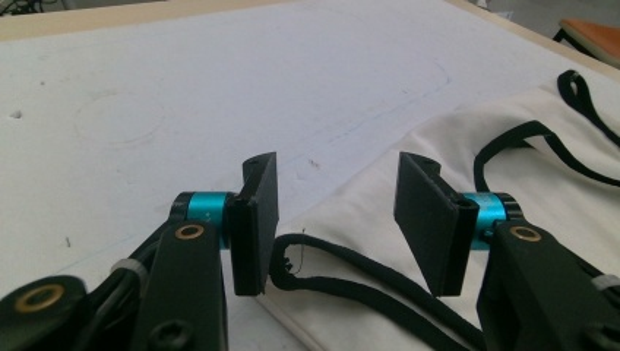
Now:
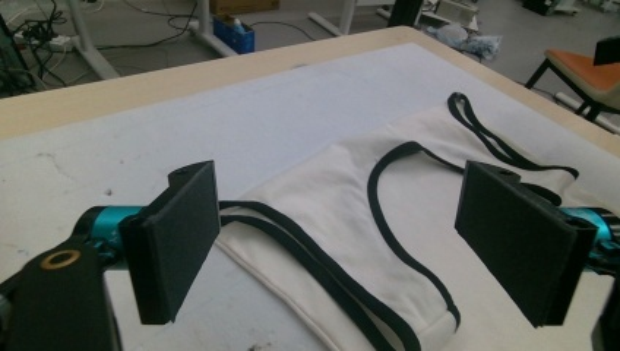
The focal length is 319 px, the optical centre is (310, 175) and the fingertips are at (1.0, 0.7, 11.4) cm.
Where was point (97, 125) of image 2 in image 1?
[20, 46]
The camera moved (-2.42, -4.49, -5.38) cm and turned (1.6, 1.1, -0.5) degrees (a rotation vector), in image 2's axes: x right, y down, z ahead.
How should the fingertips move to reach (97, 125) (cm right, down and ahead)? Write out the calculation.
Same point in image 1: (20, 46)
Lens distortion: small
With the camera's turn undone = (20, 46) rotated by (-1.6, -1.1, 0.5) degrees = (13, 52)
Disparity in x = 13 − 97 = -84 px
Pixels from centre = 13 − 310 = -297 px
Depth = (focal length × move right − pixels from centre × move ahead) ÷ disparity = (319 × (-2.42) − (-297) × (-5.38)) ÷ (-84) = (-771.98 − 1597.86) ÷ (-84) = -2369.84 ÷ (-84) = 28.2 cm
Right of the camera ≈ -19.1 cm
Down from the camera ≈ -4.5 cm
From the fingertips = (right, down, depth) − fingertips = (-19.1, -4.5, 28.2) − (1.0, 0.7, 11.4) = (-20.1, -5.2, 16.8) cm
Between the fingers? no
